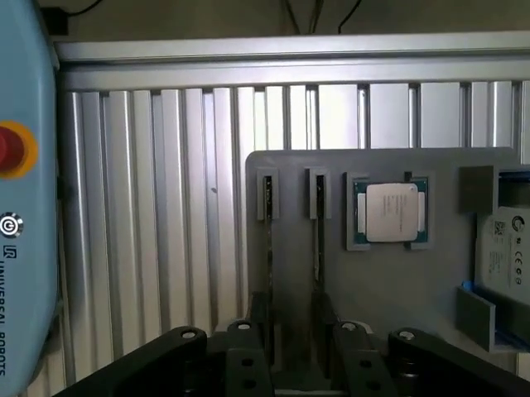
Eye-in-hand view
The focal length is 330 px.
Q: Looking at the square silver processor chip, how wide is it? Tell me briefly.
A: Probably around 3.7 centimetres.
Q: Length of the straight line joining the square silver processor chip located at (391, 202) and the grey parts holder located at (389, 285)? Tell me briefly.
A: I get 6.7 centimetres.
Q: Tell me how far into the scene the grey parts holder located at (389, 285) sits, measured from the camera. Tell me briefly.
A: Close to 25.0 centimetres.
